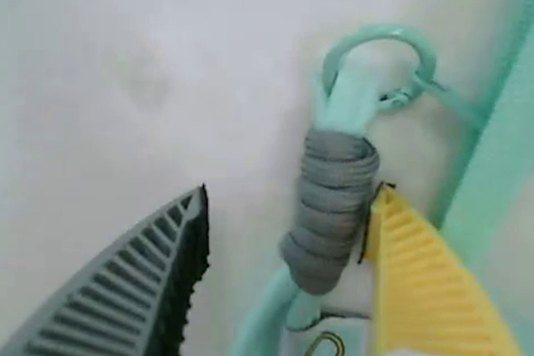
A grasp on the grey wrap located at x=340, y=163 requires a jaw opening of about 0.5 inches.
From the lens, the grey wrap located at x=340, y=163 is about 4.4 inches away.
